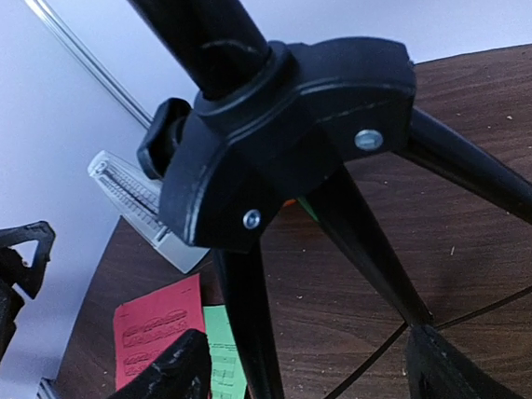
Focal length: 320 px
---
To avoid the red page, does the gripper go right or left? Right.
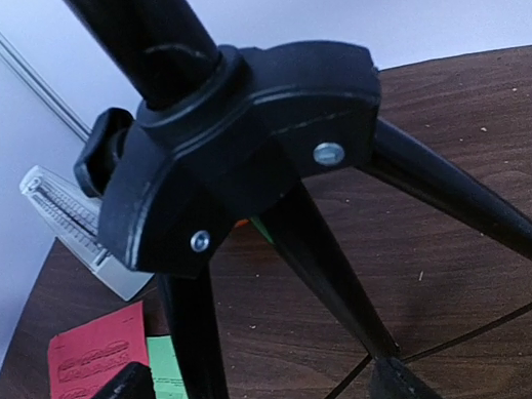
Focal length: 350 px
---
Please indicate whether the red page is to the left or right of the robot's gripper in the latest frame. Left.
